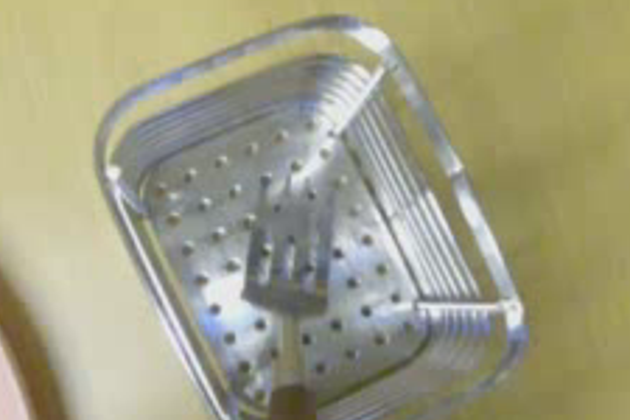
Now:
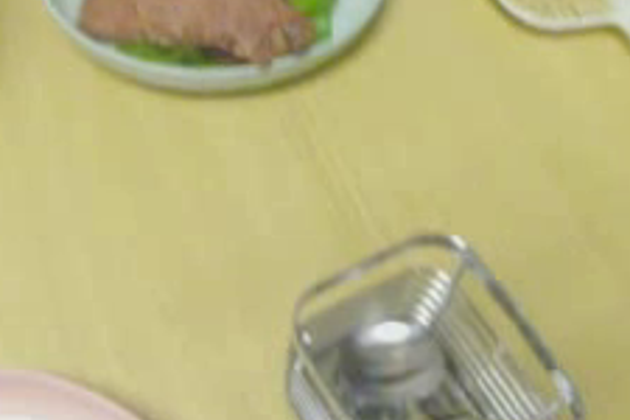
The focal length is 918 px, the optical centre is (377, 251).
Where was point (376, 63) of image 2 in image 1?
out of view
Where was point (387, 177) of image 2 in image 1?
out of view
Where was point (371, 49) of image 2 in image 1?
out of view
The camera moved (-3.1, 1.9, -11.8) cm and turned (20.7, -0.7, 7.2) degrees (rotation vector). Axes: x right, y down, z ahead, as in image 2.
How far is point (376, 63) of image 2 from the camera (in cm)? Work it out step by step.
Same point in image 1: out of view, so can't triangulate
Estimated depth ≈ 51.2 cm
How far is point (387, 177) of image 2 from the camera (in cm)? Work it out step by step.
Same point in image 1: out of view, so can't triangulate
Estimated depth ≈ 47.2 cm
